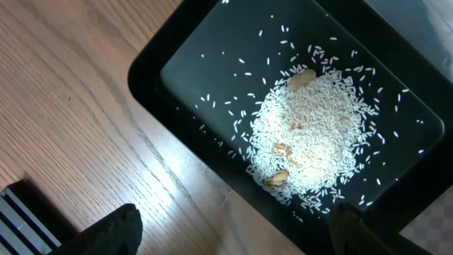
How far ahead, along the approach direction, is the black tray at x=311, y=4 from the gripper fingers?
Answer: about 0.201 m
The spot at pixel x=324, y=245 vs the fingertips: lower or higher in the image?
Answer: lower
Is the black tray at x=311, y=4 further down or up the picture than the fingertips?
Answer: up
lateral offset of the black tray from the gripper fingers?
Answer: right: 0.074 m
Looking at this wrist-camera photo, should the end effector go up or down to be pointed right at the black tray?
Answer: up
